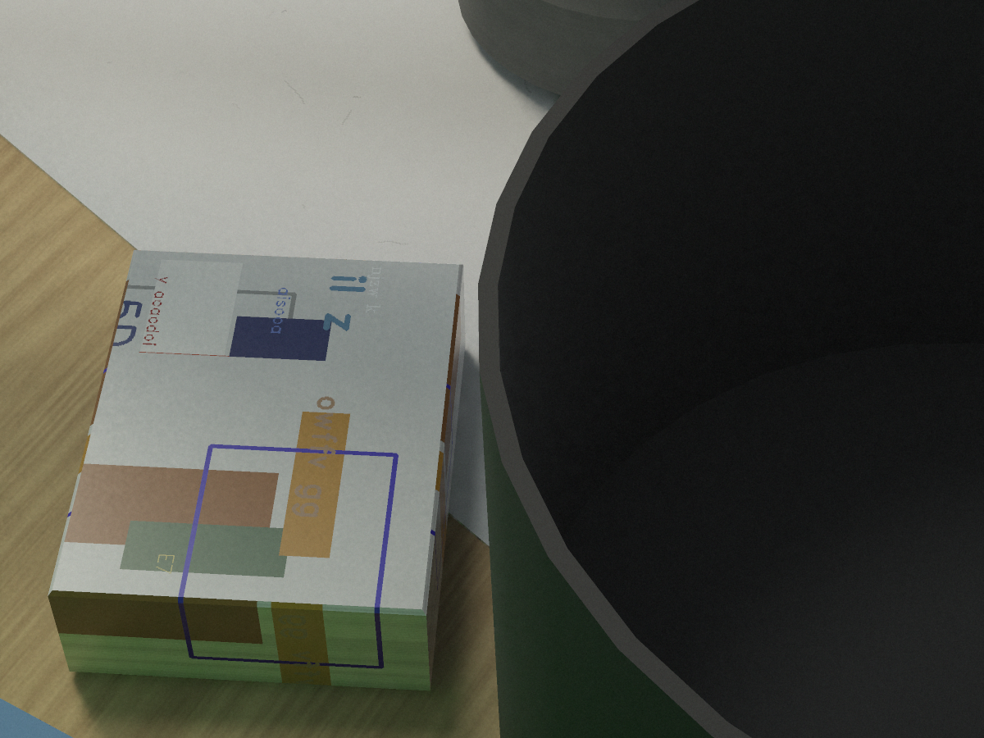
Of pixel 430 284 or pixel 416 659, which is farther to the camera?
pixel 430 284

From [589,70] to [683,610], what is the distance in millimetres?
117

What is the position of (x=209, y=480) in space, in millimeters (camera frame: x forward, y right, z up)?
(408, -54, -22)

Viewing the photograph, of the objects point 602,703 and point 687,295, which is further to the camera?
point 687,295

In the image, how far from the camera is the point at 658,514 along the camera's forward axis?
430mm

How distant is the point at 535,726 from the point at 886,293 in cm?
15.5

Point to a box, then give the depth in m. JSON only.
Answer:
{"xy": [267, 473], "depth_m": 0.409}

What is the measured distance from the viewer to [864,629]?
41.2cm

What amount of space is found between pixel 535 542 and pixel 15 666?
0.160 m

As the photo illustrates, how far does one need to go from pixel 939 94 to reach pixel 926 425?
75 millimetres

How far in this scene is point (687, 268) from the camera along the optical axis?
0.414 metres

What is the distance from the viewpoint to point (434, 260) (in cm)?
48.4

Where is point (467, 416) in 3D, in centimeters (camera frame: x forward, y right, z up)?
(45.3, -0.5, -1.0)

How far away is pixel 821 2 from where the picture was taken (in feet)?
1.256

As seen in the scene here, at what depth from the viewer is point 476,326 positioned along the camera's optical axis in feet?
1.542

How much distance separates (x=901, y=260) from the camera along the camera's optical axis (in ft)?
1.446

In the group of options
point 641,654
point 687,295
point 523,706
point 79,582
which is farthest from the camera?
point 687,295

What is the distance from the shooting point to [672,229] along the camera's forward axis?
402 millimetres
